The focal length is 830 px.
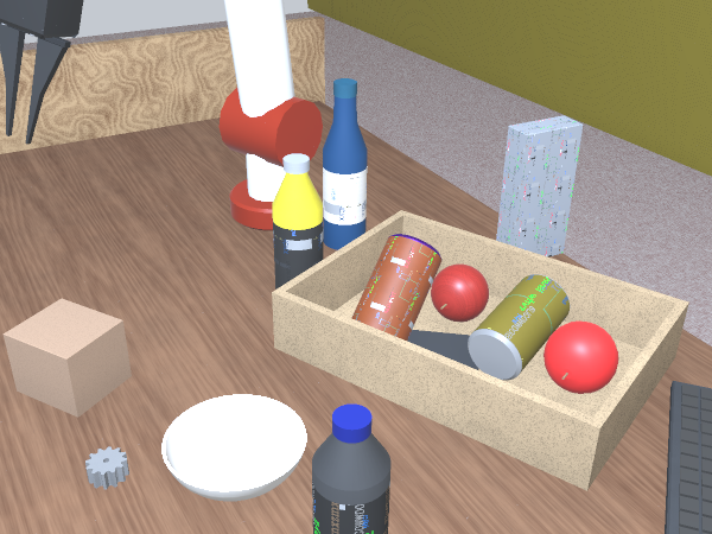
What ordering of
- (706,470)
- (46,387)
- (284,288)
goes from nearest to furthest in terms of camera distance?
(706,470) → (46,387) → (284,288)

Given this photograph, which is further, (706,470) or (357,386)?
(357,386)

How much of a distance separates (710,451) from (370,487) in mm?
366

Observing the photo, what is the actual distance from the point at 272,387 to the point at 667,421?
41.4cm

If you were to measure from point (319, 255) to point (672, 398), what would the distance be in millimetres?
426

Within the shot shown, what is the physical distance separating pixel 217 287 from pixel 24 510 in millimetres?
398

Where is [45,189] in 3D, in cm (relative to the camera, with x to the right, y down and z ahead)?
(-49.0, -12.3, 132.4)

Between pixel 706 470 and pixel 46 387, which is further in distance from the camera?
pixel 46 387

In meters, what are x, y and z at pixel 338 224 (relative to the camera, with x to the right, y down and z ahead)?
(-0.024, -0.058, 1.142)

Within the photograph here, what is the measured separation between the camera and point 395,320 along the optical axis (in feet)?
2.903

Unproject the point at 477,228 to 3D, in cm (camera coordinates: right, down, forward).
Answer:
(17.9, -5.7, 122.5)

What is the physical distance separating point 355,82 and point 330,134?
7.6 cm

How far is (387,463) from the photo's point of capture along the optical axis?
0.642m

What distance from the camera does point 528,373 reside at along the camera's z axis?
0.917 meters

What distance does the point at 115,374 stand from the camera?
2.901ft

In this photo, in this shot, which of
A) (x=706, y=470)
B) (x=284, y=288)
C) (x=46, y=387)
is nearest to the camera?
(x=706, y=470)

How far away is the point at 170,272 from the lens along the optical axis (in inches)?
43.48

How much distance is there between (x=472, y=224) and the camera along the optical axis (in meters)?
1.235

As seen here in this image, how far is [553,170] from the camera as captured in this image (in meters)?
1.080

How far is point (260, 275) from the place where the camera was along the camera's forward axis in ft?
3.605

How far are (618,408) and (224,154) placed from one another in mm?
895

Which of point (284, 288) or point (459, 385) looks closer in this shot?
point (459, 385)

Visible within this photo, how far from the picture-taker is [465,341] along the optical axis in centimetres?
95.5
